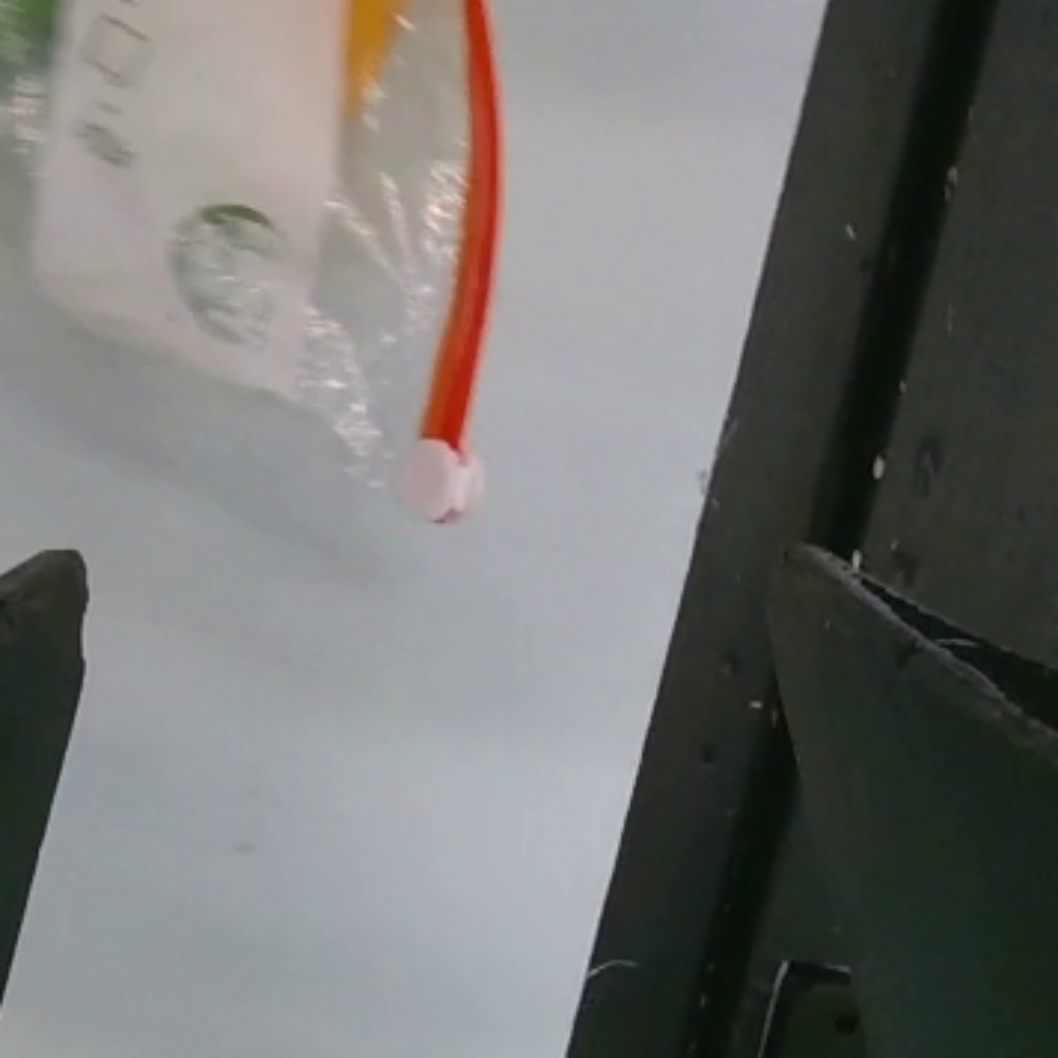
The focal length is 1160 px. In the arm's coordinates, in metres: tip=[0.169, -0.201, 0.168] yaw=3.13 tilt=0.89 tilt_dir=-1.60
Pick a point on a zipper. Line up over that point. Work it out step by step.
Zipper: at (468, 105)
Spot straight below the gripper: (416, 497)
Gap right in the image ≈ 0.015 m
Gap up in the image ≈ 0.101 m
Image right, in the arm's axes = (cos(yaw), sin(yaw)) = (cos(3.13), sin(3.13)) = (-1.000, 0.012)
Image up, in the arm's axes = (-sin(yaw), cos(yaw)) = (-0.012, -1.000)
Move = gap right × image right + gap up × image up = 0.015 × (-1.000, 0.012) + 0.101 × (-0.012, -1.000) = (-0.016, -0.101) m
Target = tip + move = (0.169, -0.201) + (-0.016, -0.101) = (0.153, -0.302) m
Length of the move = √((-0.016)² + (-0.101)²) = 0.102 m
Lined up before the move (within 0.02 m)? 0.102 ≥ 0.02, so no
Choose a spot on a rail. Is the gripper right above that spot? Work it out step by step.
Rail: at (1026, 164)
Spot straight below the gripper: (416, 497)
Gap right in the image ≈ 0.161 m
Gap up in the image ≈ 0.085 m
Image right, in the arm's axes = (cos(yaw), sin(yaw)) = (cos(3.13), sin(3.13)) = (-1.000, 0.012)
Image up, in the arm's axes = (-sin(yaw), cos(yaw)) = (-0.012, -1.000)
Move = gap right × image right + gap up × image up = 0.161 × (-1.000, 0.012) + 0.085 × (-0.012, -1.000) = (-0.162, -0.083) m
Target = tip + move = (0.169, -0.201) + (-0.162, -0.083) = (0.007, -0.284) m
Length of the move = √((-0.162)² + (-0.083)²) = 0.182 m
Lined up (within 0.02 m)? 0.182 ≥ 0.02, so no
